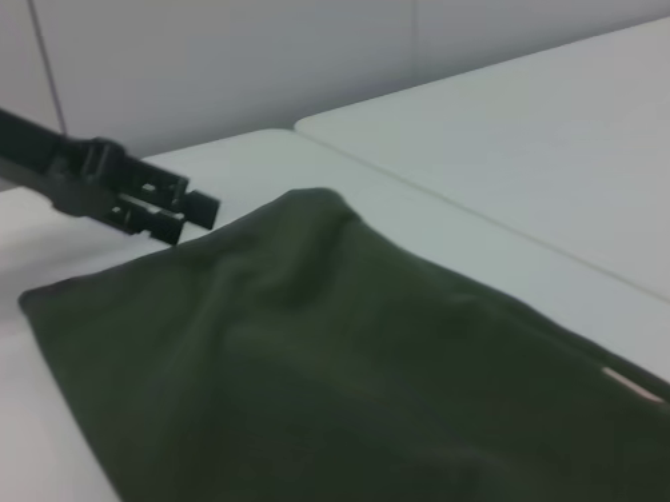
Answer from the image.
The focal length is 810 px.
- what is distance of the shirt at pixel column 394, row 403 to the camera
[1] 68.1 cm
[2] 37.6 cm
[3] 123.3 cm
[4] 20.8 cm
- 2
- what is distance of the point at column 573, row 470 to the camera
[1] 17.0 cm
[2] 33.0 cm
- 2
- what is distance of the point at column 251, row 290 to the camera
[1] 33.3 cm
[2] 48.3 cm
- 2
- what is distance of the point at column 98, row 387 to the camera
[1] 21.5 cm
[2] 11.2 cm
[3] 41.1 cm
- 3
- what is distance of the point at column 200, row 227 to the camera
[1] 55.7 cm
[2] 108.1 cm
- 1
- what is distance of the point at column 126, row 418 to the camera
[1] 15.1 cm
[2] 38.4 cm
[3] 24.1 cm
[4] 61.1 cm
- 2
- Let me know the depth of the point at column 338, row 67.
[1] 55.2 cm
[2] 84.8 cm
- 2
